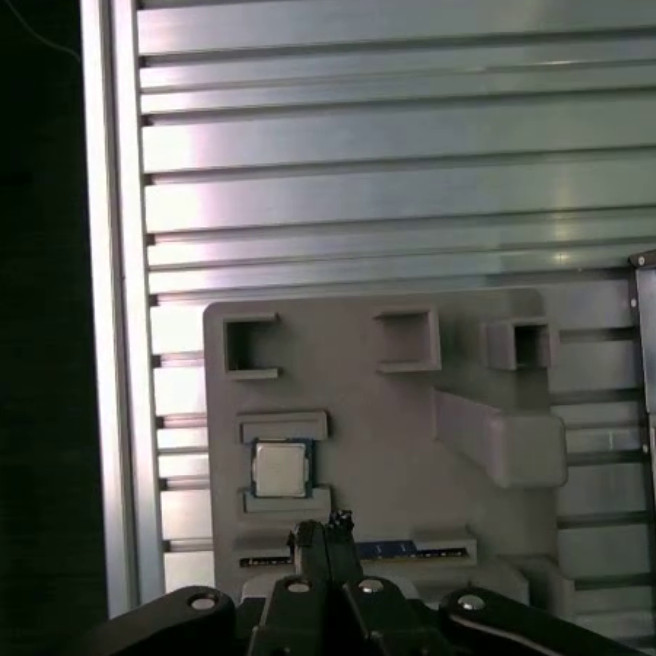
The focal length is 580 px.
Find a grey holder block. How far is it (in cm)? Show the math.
Position in the image: (518, 446)
Endpoints: (492, 478), (506, 413)
Apparent size = sqrt((506 - 492)^2 + (478 - 413)^2) = 66 px
Actual size ≈ 2.7 cm
Depth = focal length * actual size / apparent size = 580 * 2.7 / 66 = 23.7 cm
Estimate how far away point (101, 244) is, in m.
0.381
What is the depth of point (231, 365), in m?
0.343
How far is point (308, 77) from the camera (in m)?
0.384
